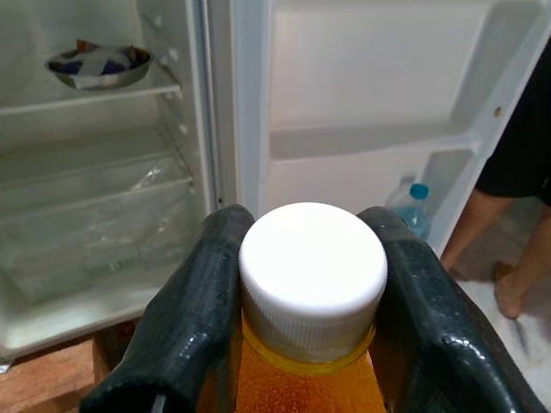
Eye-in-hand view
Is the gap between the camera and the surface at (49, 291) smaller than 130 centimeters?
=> Yes
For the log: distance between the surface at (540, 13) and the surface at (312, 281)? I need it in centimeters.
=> 54.0 centimeters
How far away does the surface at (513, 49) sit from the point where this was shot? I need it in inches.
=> 18.6 inches
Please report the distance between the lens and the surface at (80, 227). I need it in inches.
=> 26.2 inches
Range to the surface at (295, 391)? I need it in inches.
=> 3.6 inches
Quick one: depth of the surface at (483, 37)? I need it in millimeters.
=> 496 millimeters
